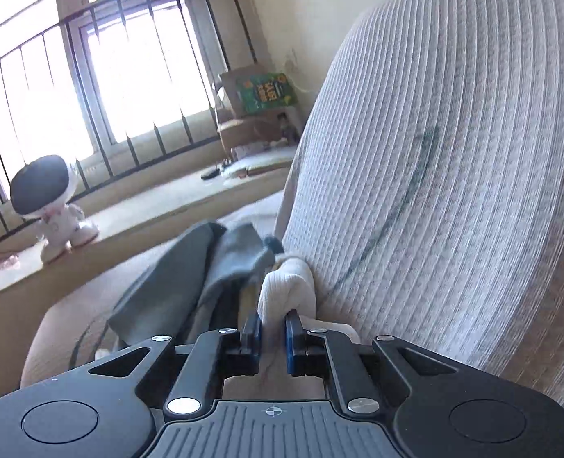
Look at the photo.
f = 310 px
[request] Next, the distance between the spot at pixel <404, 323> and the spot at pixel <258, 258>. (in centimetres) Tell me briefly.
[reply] Around 13.4 centimetres, point to point.
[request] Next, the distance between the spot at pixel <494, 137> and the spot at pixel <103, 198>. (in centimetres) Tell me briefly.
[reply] Around 132.1 centimetres, point to point.
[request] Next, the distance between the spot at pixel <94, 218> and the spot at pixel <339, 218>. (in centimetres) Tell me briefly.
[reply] Around 102.9 centimetres, point to point.
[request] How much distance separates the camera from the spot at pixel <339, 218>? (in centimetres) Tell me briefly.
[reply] Roughly 28.7 centimetres.
